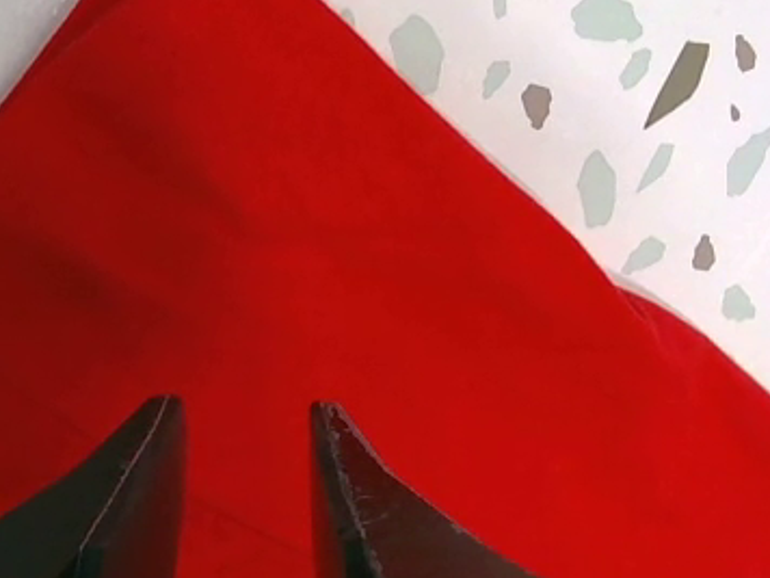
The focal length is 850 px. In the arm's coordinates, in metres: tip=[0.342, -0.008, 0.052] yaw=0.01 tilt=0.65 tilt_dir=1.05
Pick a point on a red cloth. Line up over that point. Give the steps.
Red cloth: pixel (213, 208)
Spot straight below the gripper: (183, 335)
Gap right in the image ≈ 0.007 m
Gap up in the image ≈ 0.028 m
Image right, in the arm's axes = (cos(yaw), sin(yaw)) = (cos(0.01), sin(0.01)) = (1.000, 0.010)
Image up, in the arm's axes = (-sin(yaw), cos(yaw)) = (-0.010, 1.000)
Move = gap right × image right + gap up × image up = 0.007 × (1.000, 0.010) + 0.028 × (-0.010, 1.000) = (0.007, 0.028) m
Target = tip + move = (0.342, -0.008) + (0.007, 0.028) = (0.349, 0.020) m
Length of the move = √(0.007² + 0.028²) = 0.029 m
Lined up already (within 0.02 m)? 0.029 ≥ 0.02, so no
